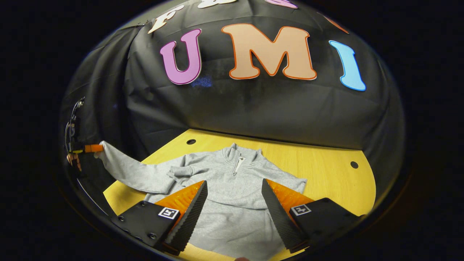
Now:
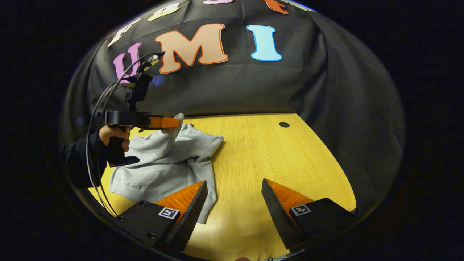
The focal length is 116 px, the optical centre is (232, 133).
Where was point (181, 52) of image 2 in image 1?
[261, 55]
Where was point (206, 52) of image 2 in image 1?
[292, 62]
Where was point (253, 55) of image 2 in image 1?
[342, 79]
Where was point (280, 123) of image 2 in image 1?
[351, 162]
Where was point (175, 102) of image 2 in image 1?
[242, 118]
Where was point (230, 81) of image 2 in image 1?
[318, 106]
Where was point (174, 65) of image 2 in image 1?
[251, 70]
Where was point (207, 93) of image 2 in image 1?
[290, 116]
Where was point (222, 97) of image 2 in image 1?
[305, 123]
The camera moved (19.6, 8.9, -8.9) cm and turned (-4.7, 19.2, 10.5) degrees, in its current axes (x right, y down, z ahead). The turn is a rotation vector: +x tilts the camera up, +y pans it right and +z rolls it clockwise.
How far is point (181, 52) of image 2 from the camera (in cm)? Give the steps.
Same point in image 1: (261, 55)
Lens distortion: too large to triangulate
Depth by eye ≈ 40.6 cm
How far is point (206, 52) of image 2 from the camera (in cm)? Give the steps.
Same point in image 1: (292, 62)
Lens distortion: too large to triangulate
Depth by eye ≈ 43.3 cm
